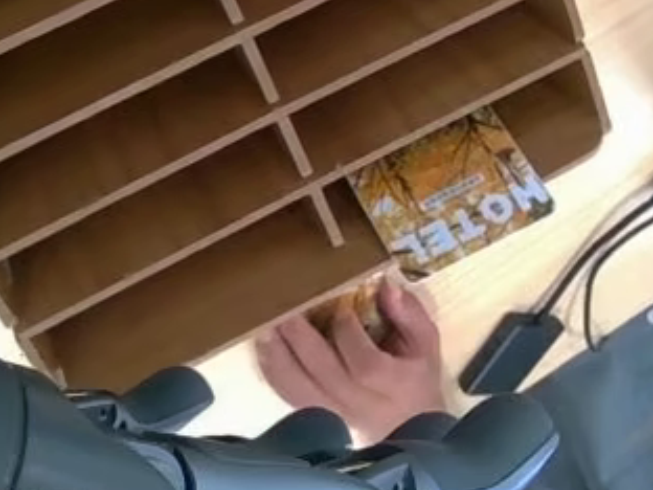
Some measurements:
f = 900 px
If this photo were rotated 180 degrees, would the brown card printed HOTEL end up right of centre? no
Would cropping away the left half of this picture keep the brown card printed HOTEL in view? yes
